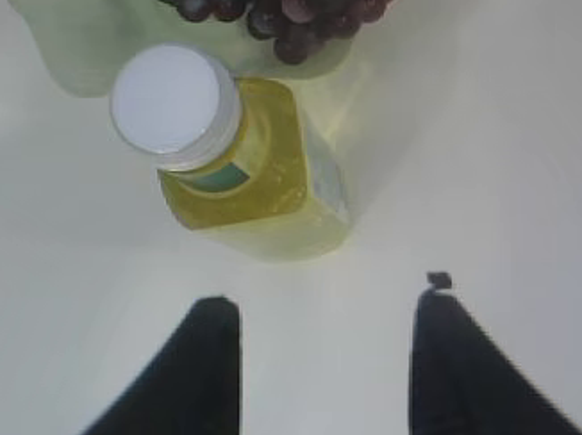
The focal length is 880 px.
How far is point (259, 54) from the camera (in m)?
0.49
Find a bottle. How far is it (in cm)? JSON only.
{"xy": [249, 177], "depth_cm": 33.1}
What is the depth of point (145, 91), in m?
0.28
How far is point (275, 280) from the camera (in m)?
0.47
